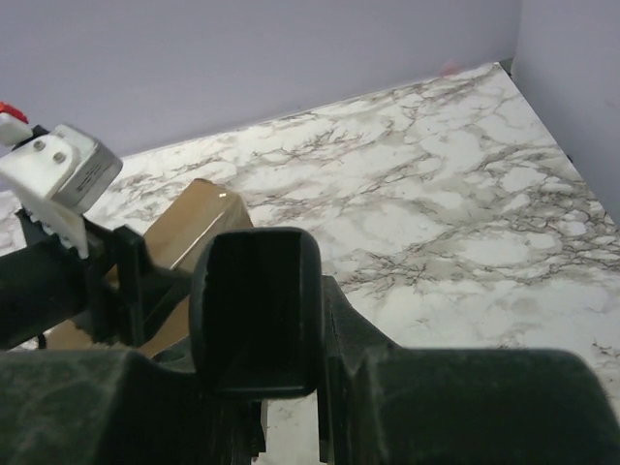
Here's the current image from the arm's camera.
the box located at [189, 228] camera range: 35 cm
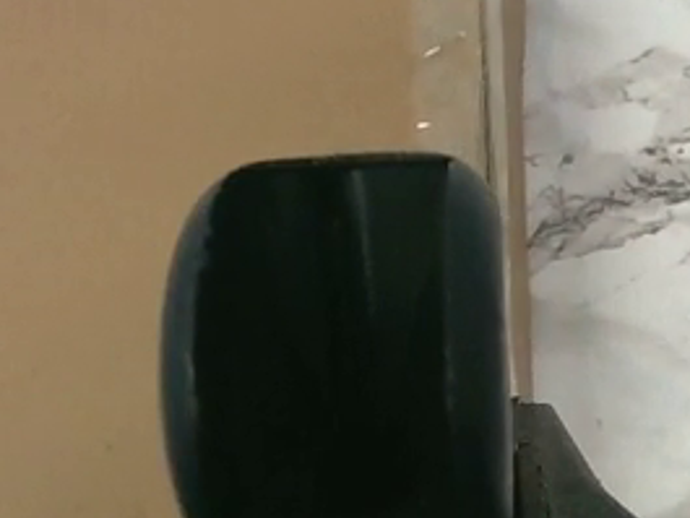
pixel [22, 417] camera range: 32 cm
